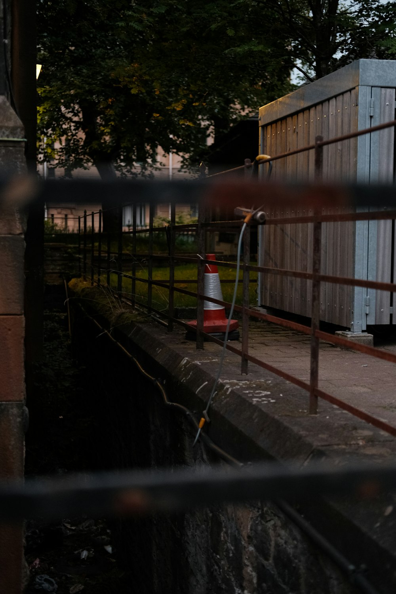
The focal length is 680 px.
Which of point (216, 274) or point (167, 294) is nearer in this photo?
point (216, 274)

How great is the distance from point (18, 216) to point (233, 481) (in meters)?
2.55

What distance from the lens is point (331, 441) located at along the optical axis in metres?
2.69

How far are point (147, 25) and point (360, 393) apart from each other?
30.6 ft

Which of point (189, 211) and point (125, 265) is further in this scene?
point (125, 265)

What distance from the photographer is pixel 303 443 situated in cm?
272

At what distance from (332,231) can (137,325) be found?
2.03 meters

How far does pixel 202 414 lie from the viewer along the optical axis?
3.91 m

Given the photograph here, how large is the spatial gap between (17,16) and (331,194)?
5462 millimetres

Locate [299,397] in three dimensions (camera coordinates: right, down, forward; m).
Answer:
(0.52, 0.51, 3.48)

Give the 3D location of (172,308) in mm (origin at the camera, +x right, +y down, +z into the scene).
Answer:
(-218, 96, 5820)

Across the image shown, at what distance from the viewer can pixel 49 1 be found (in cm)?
1212

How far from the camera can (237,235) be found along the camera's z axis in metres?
21.1

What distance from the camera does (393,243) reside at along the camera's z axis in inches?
220

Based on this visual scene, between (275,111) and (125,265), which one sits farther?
(125,265)

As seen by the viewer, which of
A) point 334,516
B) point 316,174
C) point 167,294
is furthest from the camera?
point 167,294

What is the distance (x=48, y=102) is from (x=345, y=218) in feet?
47.9

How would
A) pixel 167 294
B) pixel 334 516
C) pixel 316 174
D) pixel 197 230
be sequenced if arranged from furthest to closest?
pixel 167 294
pixel 197 230
pixel 316 174
pixel 334 516

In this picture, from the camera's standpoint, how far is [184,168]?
22.1 meters

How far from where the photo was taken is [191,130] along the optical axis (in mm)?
19031

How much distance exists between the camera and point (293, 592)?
256cm

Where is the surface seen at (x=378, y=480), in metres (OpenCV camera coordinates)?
(0.22, 0.22, 0.82)

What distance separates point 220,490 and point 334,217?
231cm
